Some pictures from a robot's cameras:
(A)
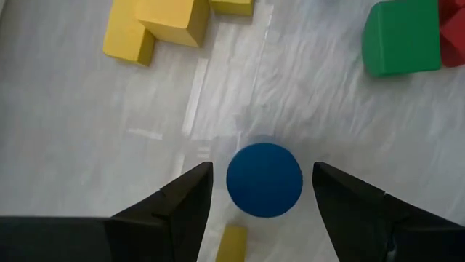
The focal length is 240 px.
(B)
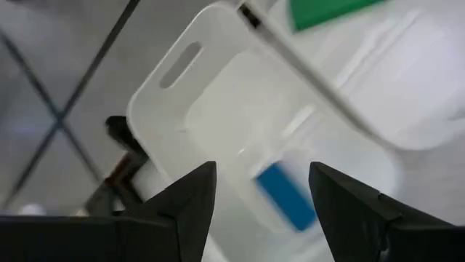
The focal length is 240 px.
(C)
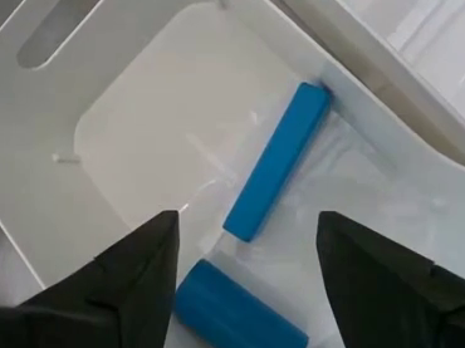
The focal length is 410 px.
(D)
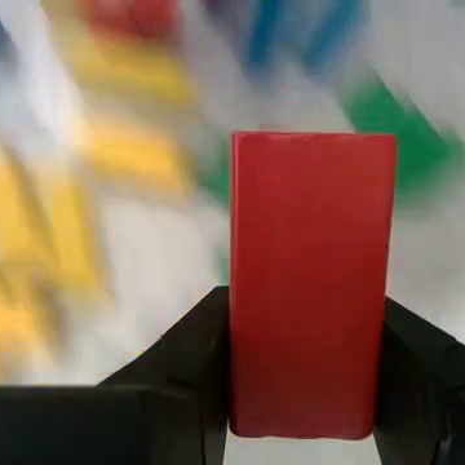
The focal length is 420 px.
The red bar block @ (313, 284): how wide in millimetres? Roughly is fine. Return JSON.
{"answer_mm": 28}

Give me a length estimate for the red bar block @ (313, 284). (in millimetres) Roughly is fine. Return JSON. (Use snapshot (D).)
{"answer_mm": 58}

